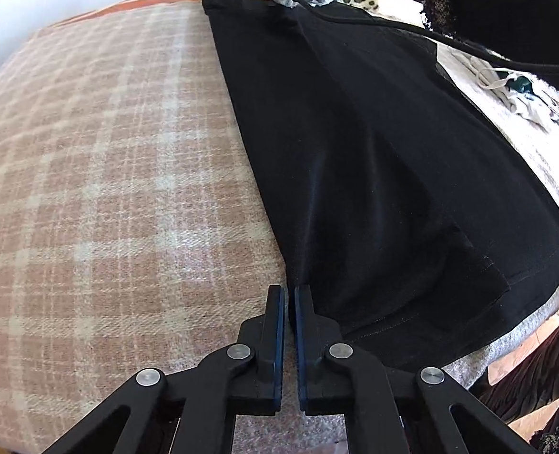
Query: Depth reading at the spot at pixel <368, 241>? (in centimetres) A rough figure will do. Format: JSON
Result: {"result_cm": 15}
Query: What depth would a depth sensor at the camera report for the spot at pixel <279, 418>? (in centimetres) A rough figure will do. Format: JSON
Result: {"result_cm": 10}
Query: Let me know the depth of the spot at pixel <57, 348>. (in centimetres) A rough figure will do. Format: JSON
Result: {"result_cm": 10}
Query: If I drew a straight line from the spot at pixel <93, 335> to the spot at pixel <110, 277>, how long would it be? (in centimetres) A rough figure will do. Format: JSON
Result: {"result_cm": 3}
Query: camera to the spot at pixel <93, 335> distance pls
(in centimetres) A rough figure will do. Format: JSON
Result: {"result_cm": 11}
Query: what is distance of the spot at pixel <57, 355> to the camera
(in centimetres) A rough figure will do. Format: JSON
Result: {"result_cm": 10}
